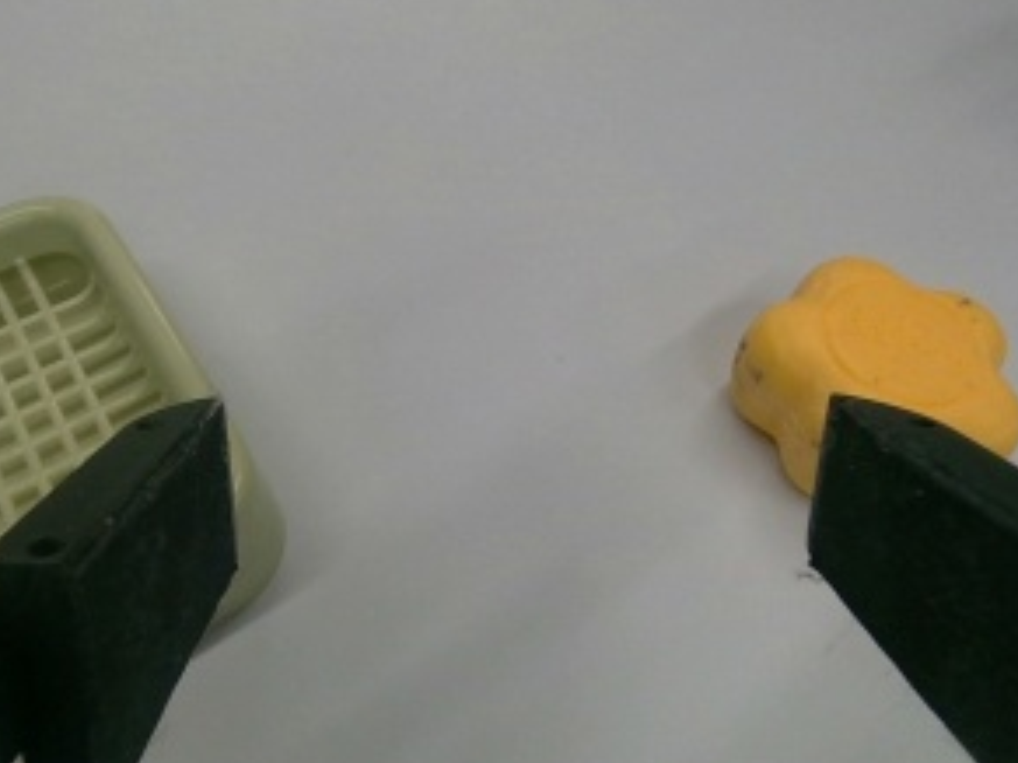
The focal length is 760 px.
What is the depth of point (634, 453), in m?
0.200
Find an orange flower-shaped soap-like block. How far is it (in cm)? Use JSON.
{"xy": [890, 341], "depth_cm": 18.0}
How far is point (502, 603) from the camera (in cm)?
17.6
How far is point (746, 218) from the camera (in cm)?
25.1
